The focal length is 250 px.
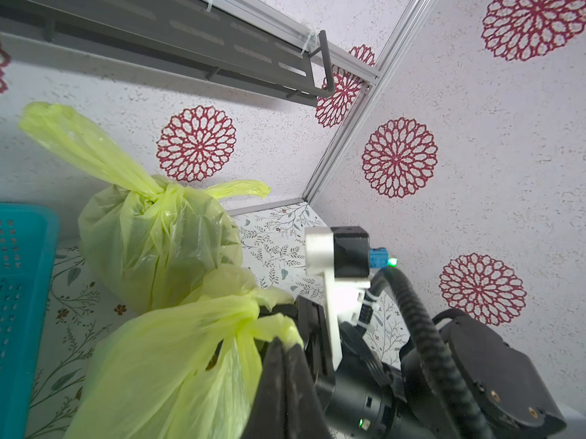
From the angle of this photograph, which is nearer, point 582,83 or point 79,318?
point 79,318

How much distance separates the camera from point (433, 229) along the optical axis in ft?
2.204

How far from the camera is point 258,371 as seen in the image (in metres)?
0.142

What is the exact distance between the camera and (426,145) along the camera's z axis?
0.647 metres

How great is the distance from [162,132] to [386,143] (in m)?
0.580

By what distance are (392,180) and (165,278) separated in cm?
64.4

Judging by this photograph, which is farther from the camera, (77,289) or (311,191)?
(311,191)

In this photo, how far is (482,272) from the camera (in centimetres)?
61.3

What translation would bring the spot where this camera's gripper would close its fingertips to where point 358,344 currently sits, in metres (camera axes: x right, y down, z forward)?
(0.047, 0.033, 0.078)

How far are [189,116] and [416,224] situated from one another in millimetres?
623

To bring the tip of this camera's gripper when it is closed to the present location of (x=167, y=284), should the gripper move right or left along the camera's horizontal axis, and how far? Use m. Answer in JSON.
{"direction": "left", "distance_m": 0.146}

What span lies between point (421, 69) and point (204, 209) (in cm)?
64.8

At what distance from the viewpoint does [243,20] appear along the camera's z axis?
36.1 centimetres

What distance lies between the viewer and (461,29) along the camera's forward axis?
55.8 centimetres

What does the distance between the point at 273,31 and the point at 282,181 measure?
0.399 m

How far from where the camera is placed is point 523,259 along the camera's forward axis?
55.6 centimetres

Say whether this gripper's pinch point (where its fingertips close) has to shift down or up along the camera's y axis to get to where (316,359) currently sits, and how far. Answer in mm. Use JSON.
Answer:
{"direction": "down", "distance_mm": 38}

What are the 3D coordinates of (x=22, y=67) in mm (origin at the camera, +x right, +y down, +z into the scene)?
(-303, -160, 270)

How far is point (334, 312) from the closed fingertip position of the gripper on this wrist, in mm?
76

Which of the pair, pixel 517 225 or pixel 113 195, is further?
pixel 517 225

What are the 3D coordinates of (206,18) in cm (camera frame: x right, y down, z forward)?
(-11.4, -24.8, 31.9)

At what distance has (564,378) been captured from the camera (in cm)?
54.6

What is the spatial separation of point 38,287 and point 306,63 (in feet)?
1.650

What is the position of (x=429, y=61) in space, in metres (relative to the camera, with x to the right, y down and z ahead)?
(0.339, -0.368, 0.609)

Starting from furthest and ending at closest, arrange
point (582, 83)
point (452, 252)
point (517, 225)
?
point (452, 252), point (517, 225), point (582, 83)

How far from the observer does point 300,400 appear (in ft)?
0.215

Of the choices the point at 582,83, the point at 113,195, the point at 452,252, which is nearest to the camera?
the point at 113,195
